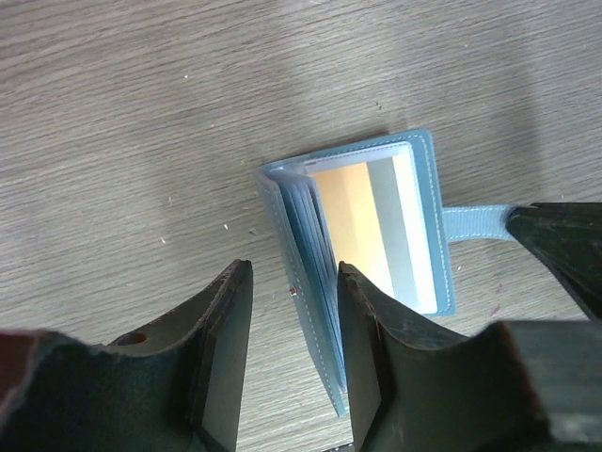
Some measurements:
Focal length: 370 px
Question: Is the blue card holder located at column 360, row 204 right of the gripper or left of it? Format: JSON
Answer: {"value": "right"}

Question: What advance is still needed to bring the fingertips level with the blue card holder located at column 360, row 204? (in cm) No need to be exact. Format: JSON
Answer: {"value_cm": 5}

